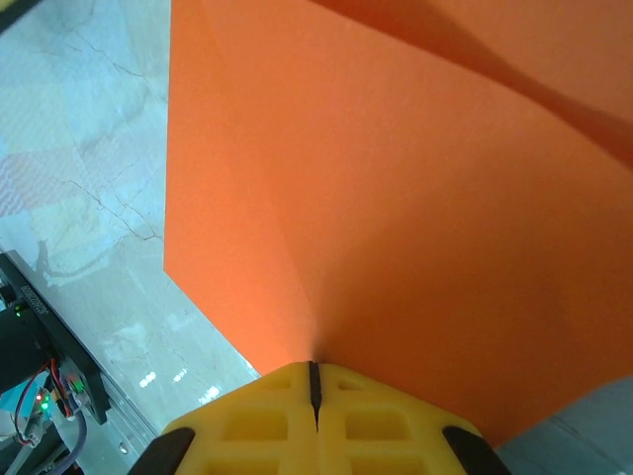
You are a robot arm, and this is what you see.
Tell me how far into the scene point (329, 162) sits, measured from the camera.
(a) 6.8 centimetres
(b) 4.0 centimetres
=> a
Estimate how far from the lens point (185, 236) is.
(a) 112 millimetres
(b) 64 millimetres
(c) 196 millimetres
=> a
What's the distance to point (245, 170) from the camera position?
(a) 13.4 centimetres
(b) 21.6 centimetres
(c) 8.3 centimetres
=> c
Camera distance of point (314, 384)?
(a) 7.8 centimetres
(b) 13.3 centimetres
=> a
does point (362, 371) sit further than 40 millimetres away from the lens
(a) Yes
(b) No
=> a
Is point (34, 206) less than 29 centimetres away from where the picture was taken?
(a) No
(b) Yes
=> b
